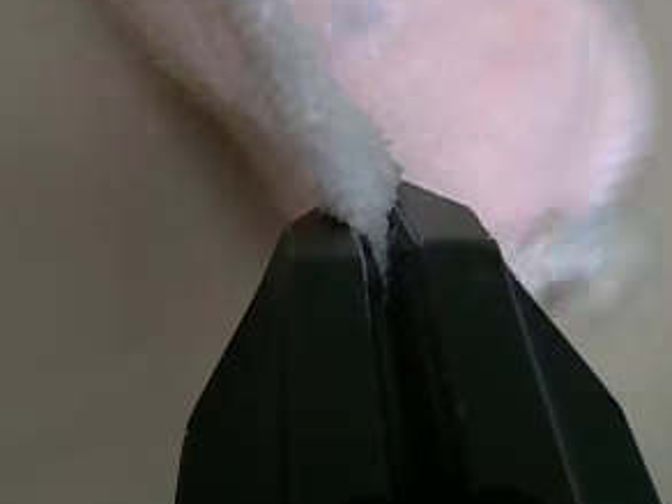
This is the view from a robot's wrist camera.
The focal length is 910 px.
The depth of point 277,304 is 74 millimetres.
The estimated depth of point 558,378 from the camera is 69 millimetres.
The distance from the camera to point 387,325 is 78 millimetres.
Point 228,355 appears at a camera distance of 72 millimetres.
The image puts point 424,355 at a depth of 70 millimetres.
